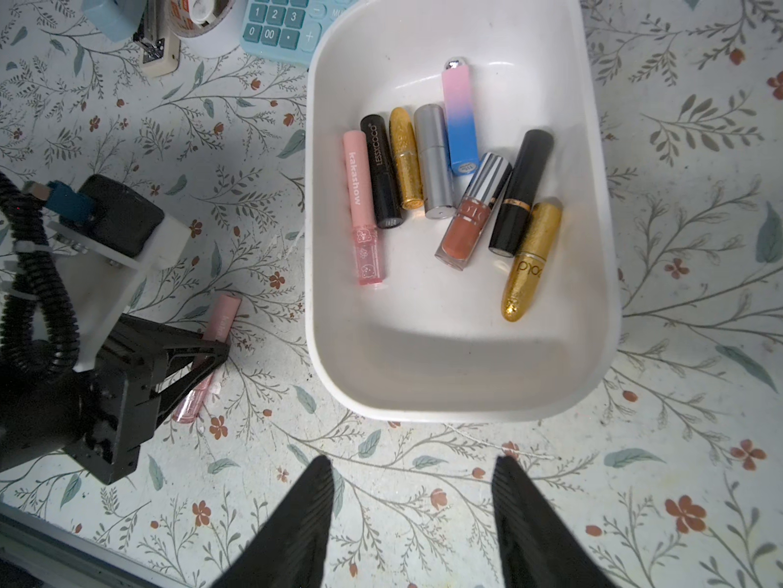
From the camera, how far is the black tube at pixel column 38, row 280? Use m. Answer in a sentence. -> The depth is 0.148m.
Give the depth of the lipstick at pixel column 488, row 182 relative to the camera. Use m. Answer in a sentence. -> I'd say 0.224m.
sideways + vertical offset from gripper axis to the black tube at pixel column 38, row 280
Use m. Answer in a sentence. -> Move 0.172m to the left and 0.024m up.
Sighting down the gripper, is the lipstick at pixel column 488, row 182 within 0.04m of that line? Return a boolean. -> false
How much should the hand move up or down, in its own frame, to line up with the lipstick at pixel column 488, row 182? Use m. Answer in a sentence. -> The gripper should go 0.047m up.
